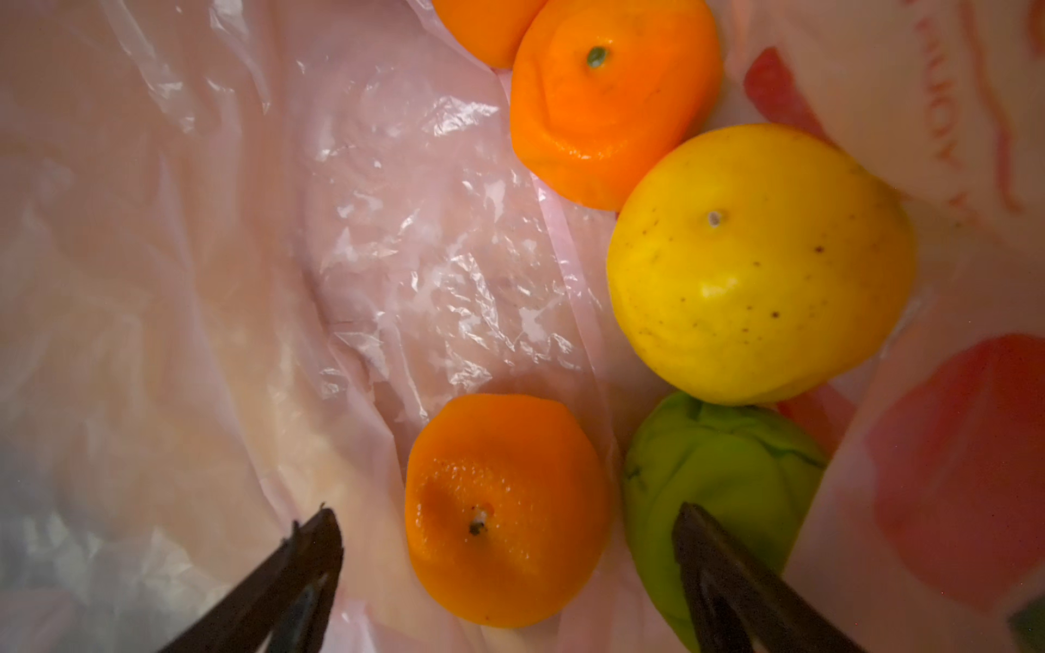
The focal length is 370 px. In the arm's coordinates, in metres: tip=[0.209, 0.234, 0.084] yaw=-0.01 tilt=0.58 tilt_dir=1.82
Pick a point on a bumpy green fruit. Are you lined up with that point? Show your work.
Bumpy green fruit: pixel (730, 463)
Spot straight below the gripper: (526, 495)
Offset right in the image ≈ 0.059 m
Offset up in the image ≈ 0.014 m
Image right, in the arm's axes = (cos(yaw), sin(yaw)) = (cos(-0.01), sin(-0.01)) = (1.000, -0.010)
Image up, in the arm's axes = (-sin(yaw), cos(yaw)) = (0.010, 1.000)
Move = offset right · image right + offset up · image up = 0.059 · (1.000, -0.010) + 0.014 · (0.010, 1.000) = (0.059, 0.013) m
New position = tip + move = (0.209, 0.234) + (0.059, 0.013) = (0.268, 0.247) m
Distance to move = √(0.059² + 0.013²) = 0.060 m
Lined up (within 0.02 m)? 0.060 ≥ 0.02, so no
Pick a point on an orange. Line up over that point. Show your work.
Orange: pixel (504, 510)
Spot straight below the gripper: (526, 495)
Offset right in the image ≈ -0.007 m
Offset up in the image ≈ -0.005 m
Image right, in the arm's axes = (cos(yaw), sin(yaw)) = (cos(-0.01), sin(-0.01)) = (1.000, -0.010)
Image up, in the arm's axes = (-sin(yaw), cos(yaw)) = (0.010, 1.000)
Move = offset right · image right + offset up · image up = -0.007 · (1.000, -0.010) + (-0.005) · (0.010, 1.000) = (-0.007, -0.005) m
New position = tip + move = (0.209, 0.234) + (-0.007, -0.005) = (0.202, 0.229) m
Distance to move = √((-0.007)² + (-0.005)²) = 0.009 m
Already lined up (within 0.02 m)? 0.009 < 0.02, so yes
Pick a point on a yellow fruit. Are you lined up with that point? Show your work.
Yellow fruit: pixel (757, 259)
Spot straight below the gripper: (526, 495)
Offset right in the image ≈ 0.060 m
Offset up in the image ≈ 0.064 m
Image right, in the arm's axes = (cos(yaw), sin(yaw)) = (cos(-0.01), sin(-0.01)) = (1.000, -0.010)
Image up, in the arm's axes = (-sin(yaw), cos(yaw)) = (0.010, 1.000)
Move = offset right · image right + offset up · image up = 0.060 · (1.000, -0.010) + 0.064 · (0.010, 1.000) = (0.061, 0.063) m
New position = tip + move = (0.209, 0.234) + (0.061, 0.063) = (0.270, 0.297) m
Distance to move = √(0.061² + 0.063²) = 0.088 m
Lined up (within 0.02 m)? 0.088 ≥ 0.02, so no
